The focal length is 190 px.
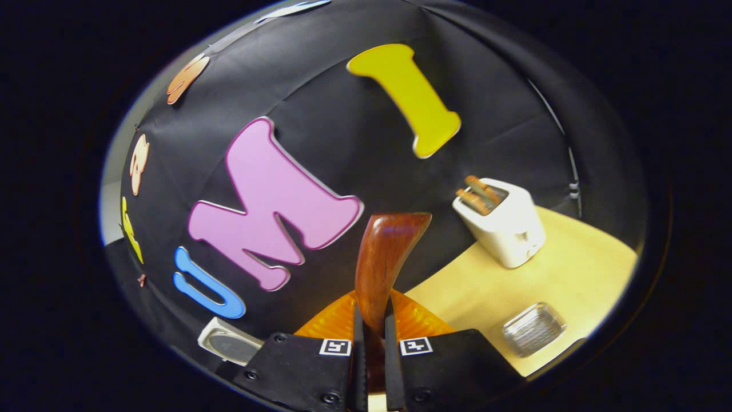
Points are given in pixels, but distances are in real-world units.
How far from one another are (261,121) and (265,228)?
0.747 ft

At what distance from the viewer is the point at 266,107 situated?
0.241 meters

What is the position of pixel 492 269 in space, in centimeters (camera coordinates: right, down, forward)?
(30.8, 16.2, 35.5)

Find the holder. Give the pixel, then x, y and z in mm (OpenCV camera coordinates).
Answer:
(502, 229), at (233, 35, 251)

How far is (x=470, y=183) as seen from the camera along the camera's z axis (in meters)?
0.379

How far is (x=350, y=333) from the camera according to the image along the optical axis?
0.077 metres

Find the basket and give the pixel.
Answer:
[532, 329]

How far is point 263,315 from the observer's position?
41.5 cm

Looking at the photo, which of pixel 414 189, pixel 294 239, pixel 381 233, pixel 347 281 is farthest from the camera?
pixel 347 281

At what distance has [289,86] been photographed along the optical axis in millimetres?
234

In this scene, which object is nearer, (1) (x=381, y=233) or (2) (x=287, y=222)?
(1) (x=381, y=233)

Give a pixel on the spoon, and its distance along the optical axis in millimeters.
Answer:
(388,257), 86 millimeters

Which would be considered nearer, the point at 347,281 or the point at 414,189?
the point at 414,189

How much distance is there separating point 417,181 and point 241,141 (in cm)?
35.9

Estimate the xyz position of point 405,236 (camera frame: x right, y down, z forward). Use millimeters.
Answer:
(18, 14, 86)

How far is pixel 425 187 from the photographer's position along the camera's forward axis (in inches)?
14.79

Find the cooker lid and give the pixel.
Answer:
(226, 343)

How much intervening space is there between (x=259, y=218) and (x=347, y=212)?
17.2 cm

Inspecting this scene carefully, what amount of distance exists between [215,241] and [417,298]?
557 mm

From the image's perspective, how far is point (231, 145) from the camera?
0.247 meters

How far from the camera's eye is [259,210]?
29.7 cm
